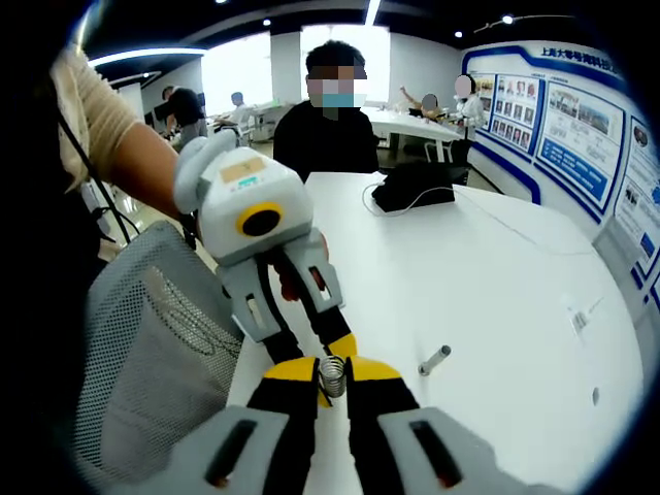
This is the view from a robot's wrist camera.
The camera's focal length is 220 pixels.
From the camera's viewpoint, the farther of the surface at x=429, y=207 and the surface at x=223, y=252 is the surface at x=429, y=207.
Between the surface at x=364, y=354 and the surface at x=417, y=270, the greater distance from the camera belongs to the surface at x=417, y=270.
The surface at x=461, y=188 is at a depth of 57.2 centimeters.
The surface at x=155, y=192 and the surface at x=262, y=364 sit about 23.2 centimeters from each other.
The surface at x=155, y=192 sits 17.7 centimeters from the camera.
